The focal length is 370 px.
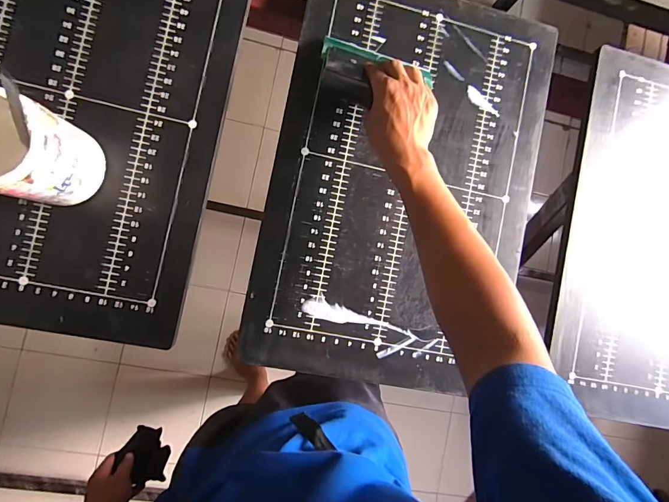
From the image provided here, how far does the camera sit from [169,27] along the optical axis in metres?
0.506

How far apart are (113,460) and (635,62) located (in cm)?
108.6

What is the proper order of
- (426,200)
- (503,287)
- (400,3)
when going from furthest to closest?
(400,3)
(426,200)
(503,287)

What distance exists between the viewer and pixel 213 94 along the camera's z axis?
1.697 ft

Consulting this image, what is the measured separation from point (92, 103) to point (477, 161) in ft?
1.829

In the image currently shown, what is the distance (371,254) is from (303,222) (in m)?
0.110

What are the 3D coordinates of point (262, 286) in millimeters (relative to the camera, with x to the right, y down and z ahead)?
(-101, 48, 527)

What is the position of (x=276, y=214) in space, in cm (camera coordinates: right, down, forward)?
(-8.2, -5.3, 52.8)

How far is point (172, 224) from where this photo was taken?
1.672ft

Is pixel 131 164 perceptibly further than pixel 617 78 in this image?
No

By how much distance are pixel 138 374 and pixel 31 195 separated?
1153 millimetres

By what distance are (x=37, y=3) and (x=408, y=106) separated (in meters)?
0.509

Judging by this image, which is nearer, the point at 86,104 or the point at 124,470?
the point at 86,104

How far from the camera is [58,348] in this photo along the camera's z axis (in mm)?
1337

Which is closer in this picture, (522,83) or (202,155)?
(202,155)

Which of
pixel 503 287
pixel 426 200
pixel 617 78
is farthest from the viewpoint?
pixel 617 78

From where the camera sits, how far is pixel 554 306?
2.010 feet

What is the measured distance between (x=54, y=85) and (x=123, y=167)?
0.454 ft

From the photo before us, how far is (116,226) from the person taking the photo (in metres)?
0.499

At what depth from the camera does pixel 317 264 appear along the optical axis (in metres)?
0.539

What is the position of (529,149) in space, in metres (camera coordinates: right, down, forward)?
(0.310, -0.162, 0.591)

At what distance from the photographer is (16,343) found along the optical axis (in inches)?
51.65

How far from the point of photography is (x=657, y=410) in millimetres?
635
